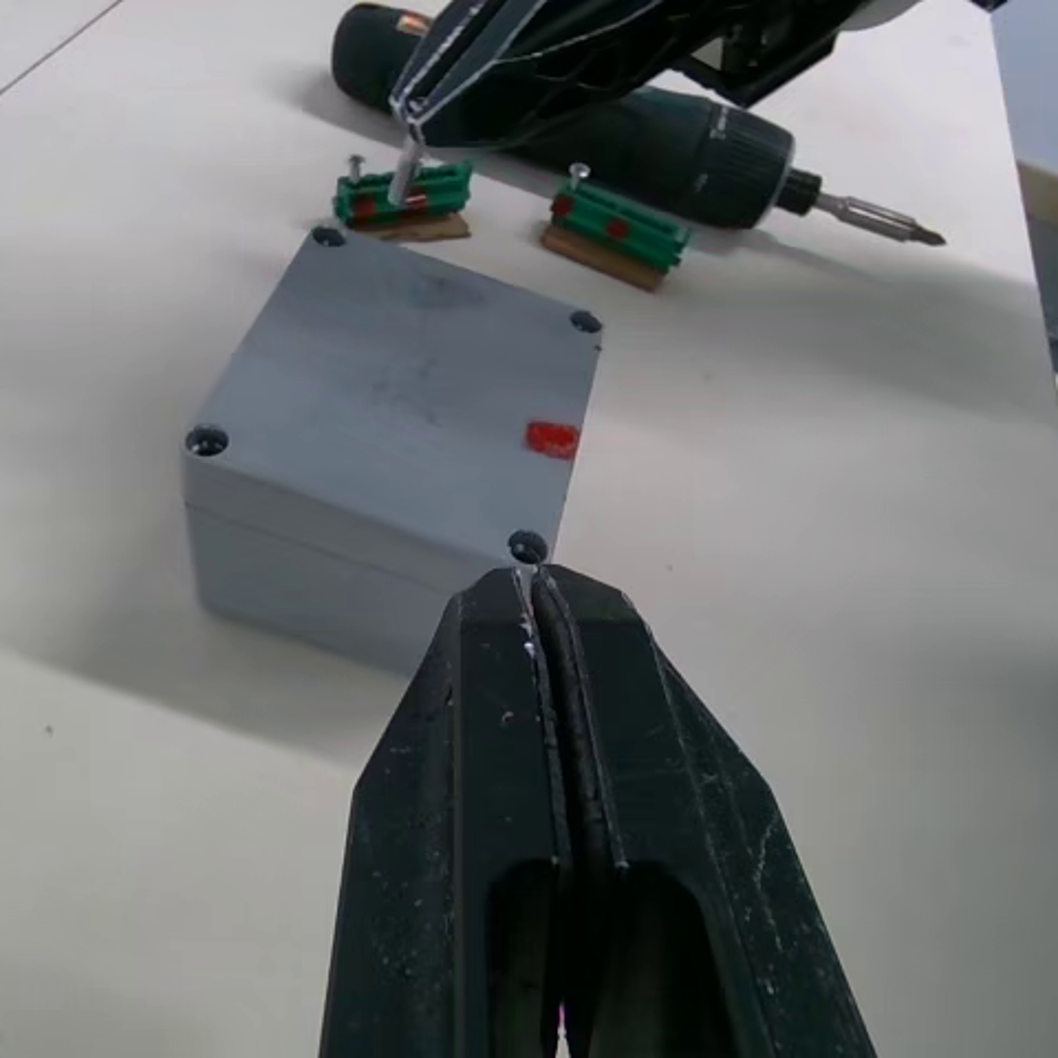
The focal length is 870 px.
Input: Check whether the width of the flat grey lid at (400,382) is under 110 millimetres. Return a boolean.
Output: true
Input: Let me know the depth of the flat grey lid at (400,382). Tell me briefly.
Output: It's 172 millimetres away.
